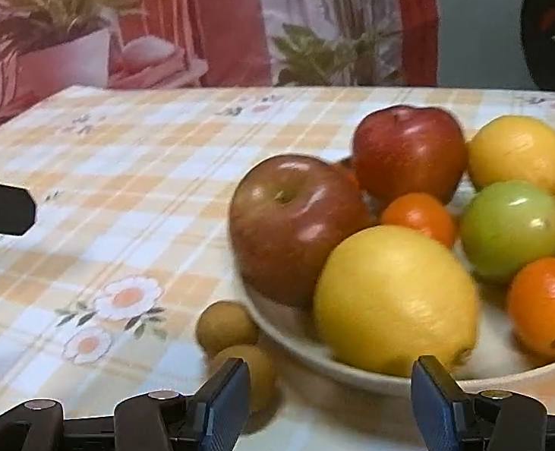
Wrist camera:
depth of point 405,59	105 cm.
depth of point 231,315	23 cm.
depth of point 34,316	29 cm.
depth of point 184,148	46 cm.
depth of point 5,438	8 cm.
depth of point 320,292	20 cm.
